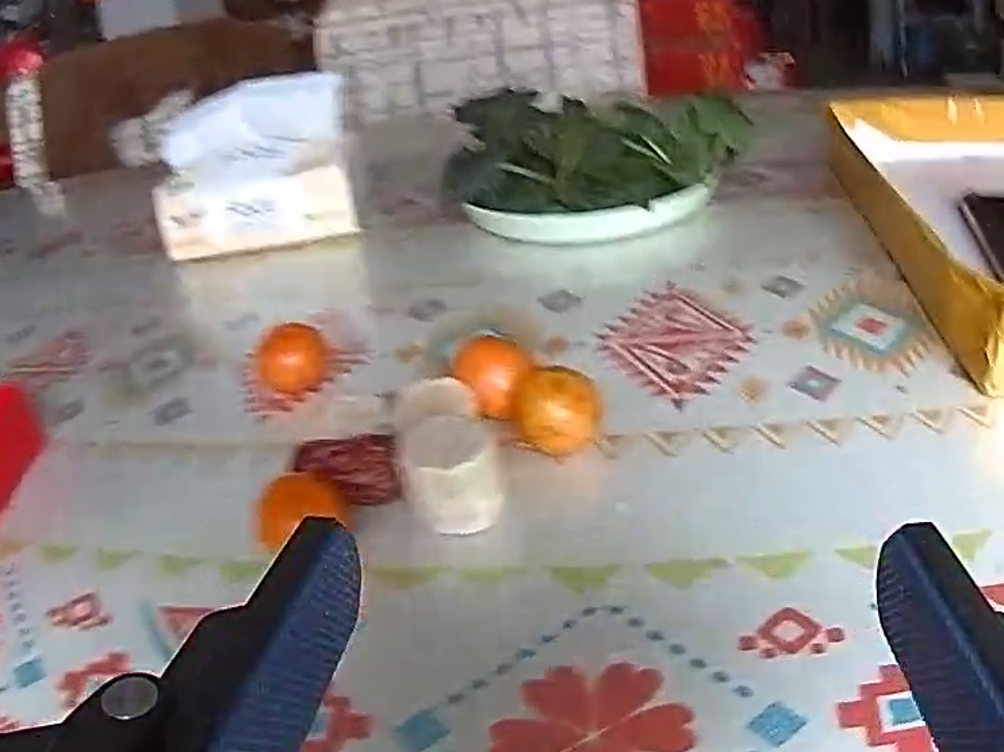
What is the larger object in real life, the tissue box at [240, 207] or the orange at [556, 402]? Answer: The tissue box
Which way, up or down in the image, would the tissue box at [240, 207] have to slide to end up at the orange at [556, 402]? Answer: Down
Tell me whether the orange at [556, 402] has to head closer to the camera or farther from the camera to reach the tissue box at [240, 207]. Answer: Farther
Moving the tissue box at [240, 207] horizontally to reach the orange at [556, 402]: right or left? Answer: Right
